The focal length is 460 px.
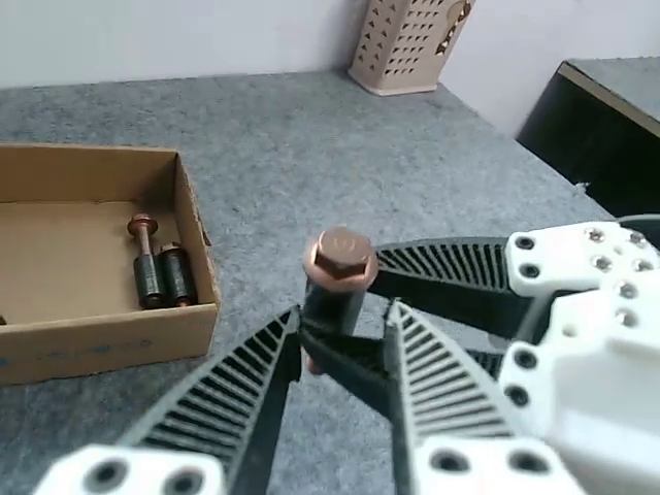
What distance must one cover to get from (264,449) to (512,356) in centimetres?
6.5

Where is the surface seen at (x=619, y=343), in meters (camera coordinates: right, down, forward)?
(0.067, 0.022, 0.108)

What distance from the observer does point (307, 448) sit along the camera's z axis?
0.903ft

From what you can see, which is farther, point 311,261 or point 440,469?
point 311,261

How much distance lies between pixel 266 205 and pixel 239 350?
0.312m

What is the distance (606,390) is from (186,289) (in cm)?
25.6

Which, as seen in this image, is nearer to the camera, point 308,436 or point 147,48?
point 308,436

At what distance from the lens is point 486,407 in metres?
0.093

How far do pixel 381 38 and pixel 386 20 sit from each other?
2.2cm

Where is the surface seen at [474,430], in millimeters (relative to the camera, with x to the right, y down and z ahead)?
(28, 35, 89)

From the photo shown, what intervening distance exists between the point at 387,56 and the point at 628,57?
0.747m

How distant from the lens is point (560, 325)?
0.119 meters

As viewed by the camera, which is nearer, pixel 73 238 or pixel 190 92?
pixel 73 238

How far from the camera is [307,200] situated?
1.432 feet

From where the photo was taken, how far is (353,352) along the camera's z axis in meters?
0.136

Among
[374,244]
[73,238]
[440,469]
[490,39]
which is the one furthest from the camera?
[490,39]

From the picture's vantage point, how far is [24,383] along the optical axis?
24.9 centimetres

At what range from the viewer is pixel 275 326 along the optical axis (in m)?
0.123

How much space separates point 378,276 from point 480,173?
45.7 cm

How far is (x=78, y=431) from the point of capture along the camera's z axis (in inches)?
9.68

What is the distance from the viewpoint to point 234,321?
1.054 ft

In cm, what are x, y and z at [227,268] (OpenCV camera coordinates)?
(-7.8, 1.7, 35.2)

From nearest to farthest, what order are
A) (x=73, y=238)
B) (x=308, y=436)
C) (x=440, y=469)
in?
1. (x=440, y=469)
2. (x=308, y=436)
3. (x=73, y=238)
